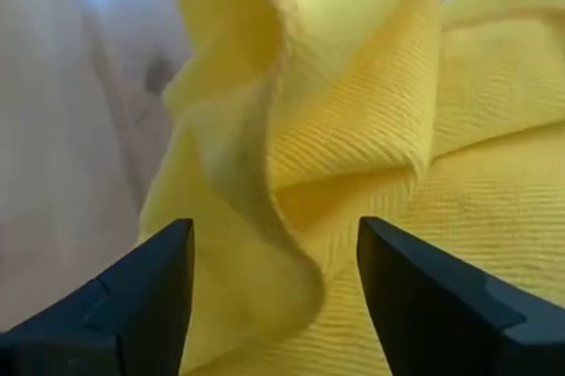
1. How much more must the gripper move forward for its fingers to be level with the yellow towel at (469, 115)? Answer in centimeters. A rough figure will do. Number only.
5
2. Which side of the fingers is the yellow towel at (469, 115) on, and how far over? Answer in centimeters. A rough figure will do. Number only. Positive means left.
-7
